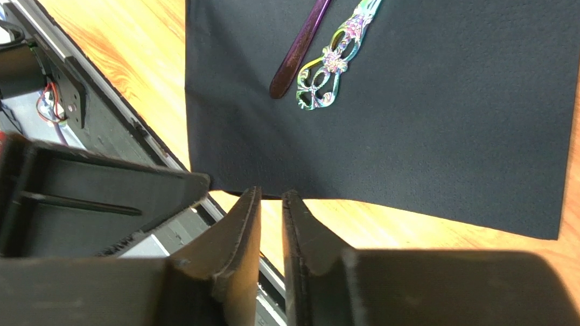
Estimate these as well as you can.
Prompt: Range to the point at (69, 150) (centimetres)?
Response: Approx. 15.5 centimetres.

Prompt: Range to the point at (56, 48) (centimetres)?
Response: Approx. 40.8 centimetres.

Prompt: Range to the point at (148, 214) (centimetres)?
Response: Approx. 17.0 centimetres.

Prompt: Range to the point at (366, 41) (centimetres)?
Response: Approx. 16.9 centimetres.

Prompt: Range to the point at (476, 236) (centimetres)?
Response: Approx. 17.5 centimetres.

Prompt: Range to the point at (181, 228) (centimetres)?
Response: Approx. 38.4 centimetres.

